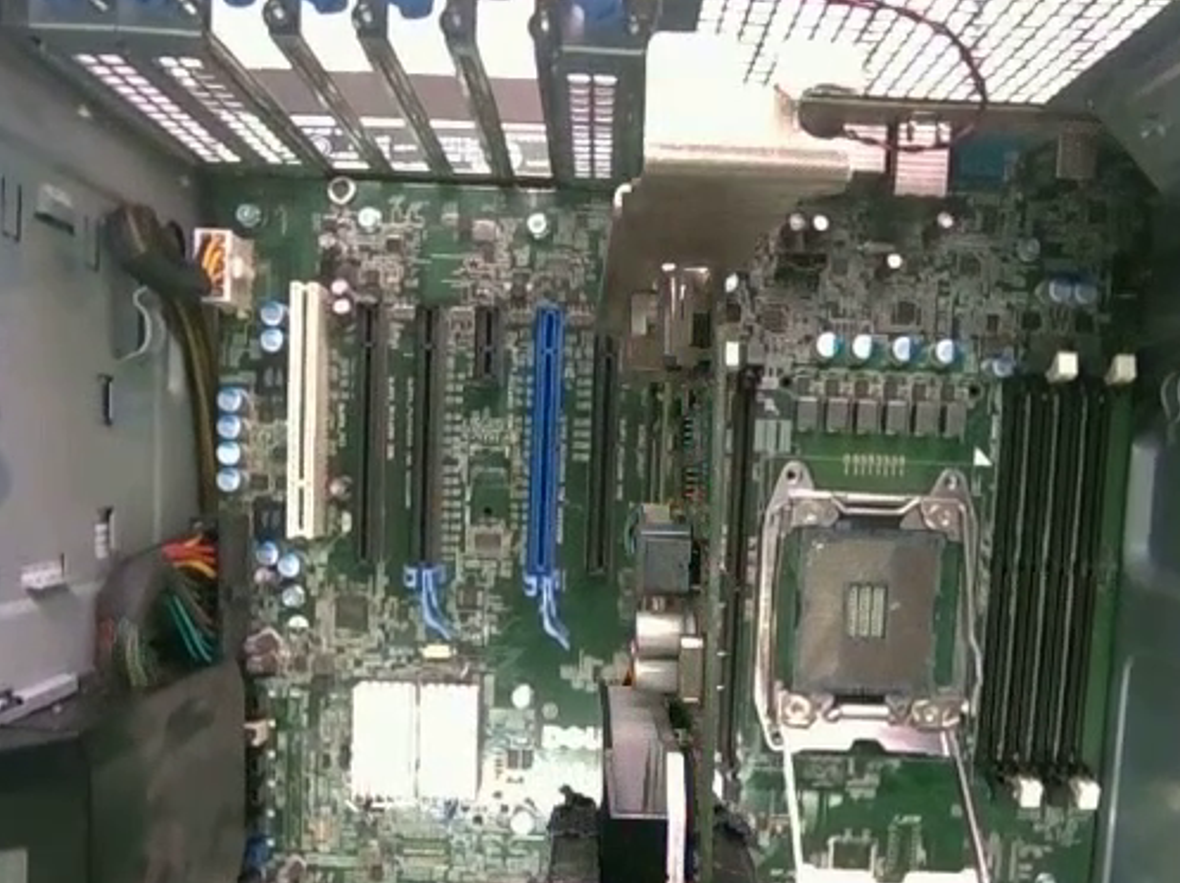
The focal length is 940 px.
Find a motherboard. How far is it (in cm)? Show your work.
Pixel: (806, 504)
Endpoints: (252, 549), (1117, 549)
Apparent span = 1117 − 252 = 865 px
Real span ≈ 30.6 cm
Distance = focal length × real span / apparent span = 940 × 30.6 / 865 = 33.3 cm
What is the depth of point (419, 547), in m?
0.32
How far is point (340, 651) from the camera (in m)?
0.33
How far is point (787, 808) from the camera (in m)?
0.34
